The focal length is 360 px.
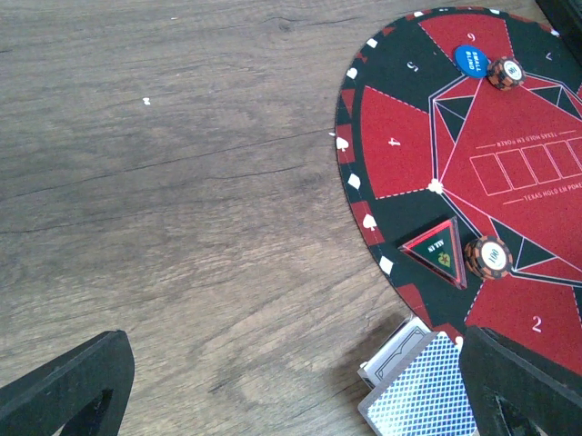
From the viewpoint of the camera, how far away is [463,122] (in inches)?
15.71

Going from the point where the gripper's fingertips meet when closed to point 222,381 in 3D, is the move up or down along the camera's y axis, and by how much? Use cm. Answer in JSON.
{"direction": "down", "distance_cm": 8.3}

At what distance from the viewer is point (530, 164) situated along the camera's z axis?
39.9 cm

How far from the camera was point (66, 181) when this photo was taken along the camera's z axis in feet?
0.936

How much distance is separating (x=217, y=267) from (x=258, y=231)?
46 millimetres

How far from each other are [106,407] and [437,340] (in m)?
0.243

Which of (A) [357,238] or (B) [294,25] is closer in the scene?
(A) [357,238]

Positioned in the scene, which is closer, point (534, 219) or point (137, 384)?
point (137, 384)

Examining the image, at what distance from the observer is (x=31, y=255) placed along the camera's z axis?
261 mm

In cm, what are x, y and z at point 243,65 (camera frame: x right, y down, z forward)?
(-5.3, -16.0, 36.4)

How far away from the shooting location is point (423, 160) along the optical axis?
0.368 meters

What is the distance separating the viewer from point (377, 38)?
0.417 metres

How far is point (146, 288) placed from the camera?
271 mm

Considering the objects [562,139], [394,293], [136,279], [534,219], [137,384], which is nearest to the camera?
[137,384]

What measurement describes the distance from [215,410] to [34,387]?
219 mm

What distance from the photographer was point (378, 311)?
304 millimetres

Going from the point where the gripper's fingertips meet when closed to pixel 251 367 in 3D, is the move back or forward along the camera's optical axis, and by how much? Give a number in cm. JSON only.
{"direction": "forward", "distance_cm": 17.2}

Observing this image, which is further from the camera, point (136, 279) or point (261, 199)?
point (261, 199)

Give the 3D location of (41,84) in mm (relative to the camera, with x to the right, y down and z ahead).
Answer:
(-223, -120, 309)

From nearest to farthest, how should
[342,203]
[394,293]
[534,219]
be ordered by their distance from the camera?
[394,293], [342,203], [534,219]

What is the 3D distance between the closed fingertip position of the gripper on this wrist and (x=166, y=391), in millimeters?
199

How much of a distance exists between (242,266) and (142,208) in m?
0.095

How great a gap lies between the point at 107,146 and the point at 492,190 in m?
0.377

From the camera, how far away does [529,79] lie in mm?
450

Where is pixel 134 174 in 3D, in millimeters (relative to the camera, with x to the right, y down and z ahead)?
(-136, -39, 300)

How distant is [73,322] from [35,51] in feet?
0.816

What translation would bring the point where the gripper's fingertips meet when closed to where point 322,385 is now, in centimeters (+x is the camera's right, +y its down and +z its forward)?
(2.1, 9.2, 17.8)
